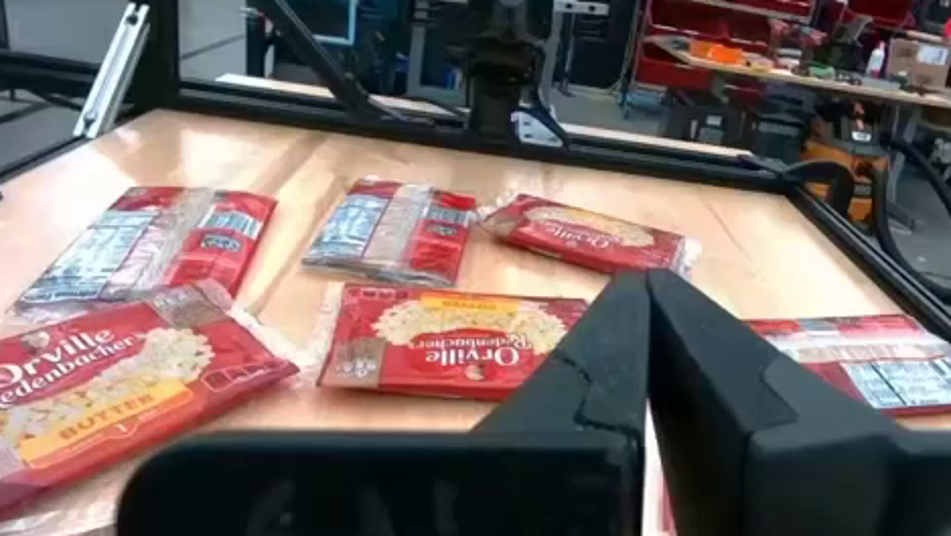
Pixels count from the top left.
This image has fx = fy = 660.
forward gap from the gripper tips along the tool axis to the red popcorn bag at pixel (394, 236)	35.9 cm
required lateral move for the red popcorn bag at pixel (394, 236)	left
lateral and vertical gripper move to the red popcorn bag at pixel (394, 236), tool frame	14.8 cm left; 15.9 cm down
